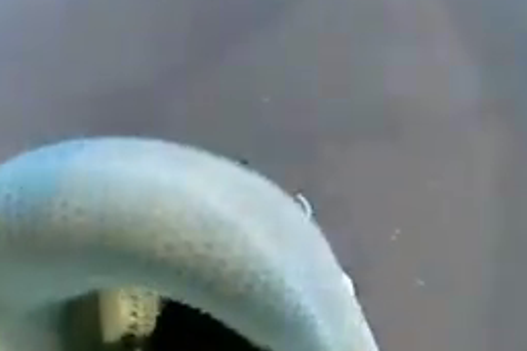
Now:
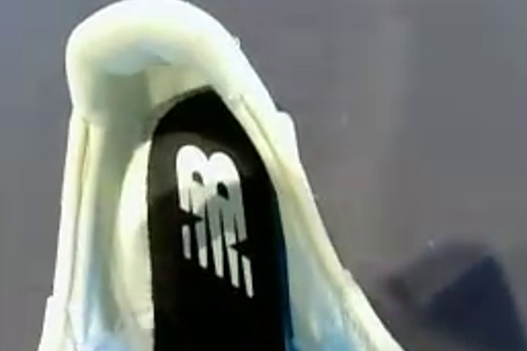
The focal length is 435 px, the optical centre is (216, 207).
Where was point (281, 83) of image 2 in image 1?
[329, 202]
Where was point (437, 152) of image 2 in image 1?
[520, 285]
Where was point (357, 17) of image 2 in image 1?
[420, 106]
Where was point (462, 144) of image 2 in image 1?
out of view
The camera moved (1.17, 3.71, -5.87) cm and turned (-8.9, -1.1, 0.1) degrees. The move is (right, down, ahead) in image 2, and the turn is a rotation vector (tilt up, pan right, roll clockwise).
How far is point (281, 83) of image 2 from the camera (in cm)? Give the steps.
Same point in image 1: (329, 202)
Lens distortion: small
With the camera's turn undone = (329, 202) rotated by (8.9, 1.1, -0.1) degrees = (340, 133)
Parallax in x = 340 - 281 = 59 px
Pixels from centre = 340 - 216 = 124 px
Depth = (focal length × move right - pixels from centre × move ahead) / parallax = (435 × 1.17 - 124 × (-5.87)) / 59 = (508.95 - (-727.88)) / 59 = 1236.83 / 59 = 21.0 cm
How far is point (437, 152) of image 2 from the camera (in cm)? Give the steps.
Same point in image 1: (520, 285)
Lens distortion: too large to triangulate
Depth ≈ 20.2 cm
